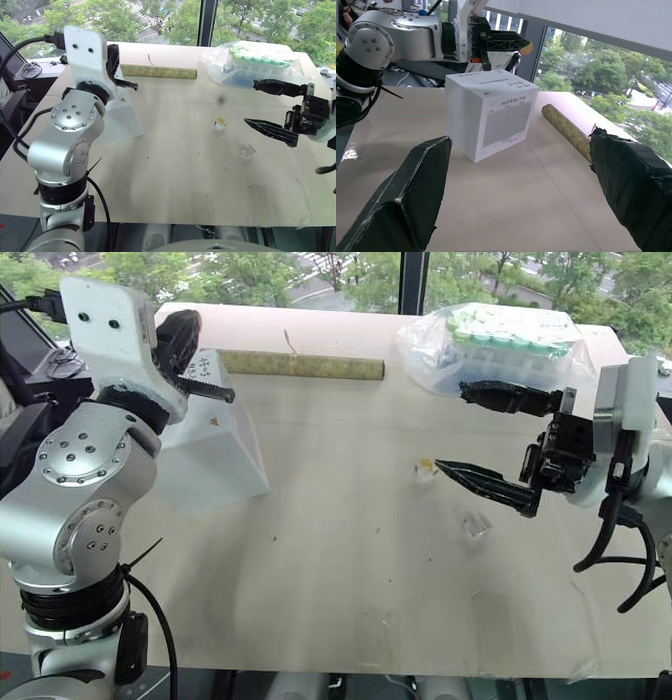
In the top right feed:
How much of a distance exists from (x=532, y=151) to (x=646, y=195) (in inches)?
16.37

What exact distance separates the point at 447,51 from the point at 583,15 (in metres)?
0.580

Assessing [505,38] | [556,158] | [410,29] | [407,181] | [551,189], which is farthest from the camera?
[556,158]

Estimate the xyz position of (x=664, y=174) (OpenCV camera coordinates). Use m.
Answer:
(0.049, 0.015, 0.062)

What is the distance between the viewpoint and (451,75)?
0.424 m

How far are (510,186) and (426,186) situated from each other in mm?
322

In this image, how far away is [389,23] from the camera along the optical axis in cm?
25.7

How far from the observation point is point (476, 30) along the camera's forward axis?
0.951 feet

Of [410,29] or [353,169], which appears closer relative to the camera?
[410,29]

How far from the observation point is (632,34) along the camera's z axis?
0.569 m

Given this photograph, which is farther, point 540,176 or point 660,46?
point 660,46

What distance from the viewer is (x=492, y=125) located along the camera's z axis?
398 mm

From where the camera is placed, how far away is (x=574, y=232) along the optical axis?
32.2 cm

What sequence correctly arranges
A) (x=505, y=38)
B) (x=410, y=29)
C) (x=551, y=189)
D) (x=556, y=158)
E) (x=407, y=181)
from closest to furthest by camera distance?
(x=407, y=181) → (x=410, y=29) → (x=505, y=38) → (x=551, y=189) → (x=556, y=158)

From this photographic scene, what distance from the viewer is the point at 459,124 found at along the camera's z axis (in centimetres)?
41.4

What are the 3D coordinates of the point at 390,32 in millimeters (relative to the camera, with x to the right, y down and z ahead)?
(-139, -118, 256)

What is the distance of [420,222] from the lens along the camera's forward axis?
67 mm

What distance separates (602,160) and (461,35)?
261mm

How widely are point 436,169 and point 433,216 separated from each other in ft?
0.057

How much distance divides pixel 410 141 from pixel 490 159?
173mm

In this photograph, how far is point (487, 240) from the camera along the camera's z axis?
11.23 inches

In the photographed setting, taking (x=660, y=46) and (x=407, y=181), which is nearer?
(x=407, y=181)

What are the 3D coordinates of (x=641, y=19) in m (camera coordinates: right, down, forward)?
(0.374, -0.288, 0.545)
